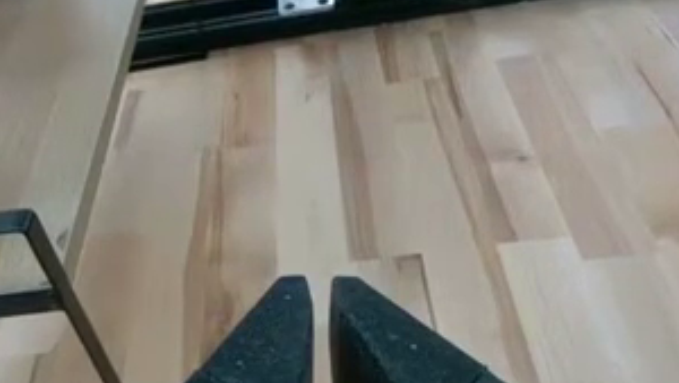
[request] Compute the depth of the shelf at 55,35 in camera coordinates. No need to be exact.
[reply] 16 inches
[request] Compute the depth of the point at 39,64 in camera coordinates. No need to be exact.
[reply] 15 inches
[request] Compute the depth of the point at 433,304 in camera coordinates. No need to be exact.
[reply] 17 inches
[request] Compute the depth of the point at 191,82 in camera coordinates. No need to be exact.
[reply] 25 inches
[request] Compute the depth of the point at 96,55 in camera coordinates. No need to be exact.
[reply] 15 inches
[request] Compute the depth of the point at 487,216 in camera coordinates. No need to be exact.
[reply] 18 inches
